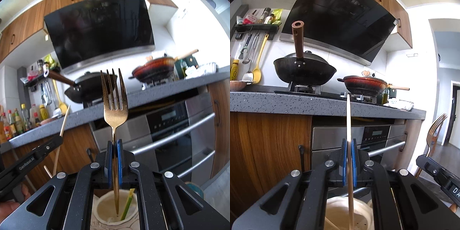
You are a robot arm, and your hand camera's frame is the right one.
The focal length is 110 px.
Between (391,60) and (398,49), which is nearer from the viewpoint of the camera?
(398,49)

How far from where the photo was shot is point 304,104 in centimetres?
24.7

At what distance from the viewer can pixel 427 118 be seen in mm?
833

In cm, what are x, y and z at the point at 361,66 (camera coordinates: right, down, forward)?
(16.6, -50.3, 103.8)

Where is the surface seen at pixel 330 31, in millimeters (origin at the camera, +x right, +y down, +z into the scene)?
(-117, -658, 663)

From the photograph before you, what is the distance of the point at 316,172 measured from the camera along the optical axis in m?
0.068

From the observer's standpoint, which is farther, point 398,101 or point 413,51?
point 413,51

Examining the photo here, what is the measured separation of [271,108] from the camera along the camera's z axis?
202 millimetres

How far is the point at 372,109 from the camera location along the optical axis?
0.378m

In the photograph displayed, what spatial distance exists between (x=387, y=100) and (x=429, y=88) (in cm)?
47.3

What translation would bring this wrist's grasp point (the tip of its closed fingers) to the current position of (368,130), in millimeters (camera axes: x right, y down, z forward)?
(90, 28, 302)

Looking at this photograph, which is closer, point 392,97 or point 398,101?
point 398,101

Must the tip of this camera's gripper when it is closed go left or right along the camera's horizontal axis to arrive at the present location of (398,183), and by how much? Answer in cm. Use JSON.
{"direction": "right", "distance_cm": 3.4}

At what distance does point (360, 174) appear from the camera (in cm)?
7.2

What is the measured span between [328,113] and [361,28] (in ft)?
2.840

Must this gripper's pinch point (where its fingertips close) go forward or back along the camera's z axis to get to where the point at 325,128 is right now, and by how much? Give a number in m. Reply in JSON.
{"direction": "forward", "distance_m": 0.191}

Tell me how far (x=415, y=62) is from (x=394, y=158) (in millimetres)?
1015

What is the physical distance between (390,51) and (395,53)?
3.59 inches

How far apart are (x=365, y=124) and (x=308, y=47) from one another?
75.3 cm

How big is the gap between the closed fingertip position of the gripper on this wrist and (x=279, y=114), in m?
0.203

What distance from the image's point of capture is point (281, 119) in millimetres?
243

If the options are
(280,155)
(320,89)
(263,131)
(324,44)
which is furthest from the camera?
(324,44)

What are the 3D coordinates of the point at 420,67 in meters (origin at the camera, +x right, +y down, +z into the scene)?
(0.796, -0.504, 0.862)

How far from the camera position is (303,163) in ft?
0.908

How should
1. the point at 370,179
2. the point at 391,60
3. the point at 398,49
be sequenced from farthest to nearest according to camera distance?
the point at 391,60, the point at 398,49, the point at 370,179

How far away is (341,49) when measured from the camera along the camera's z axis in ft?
2.688

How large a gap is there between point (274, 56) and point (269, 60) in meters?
0.052
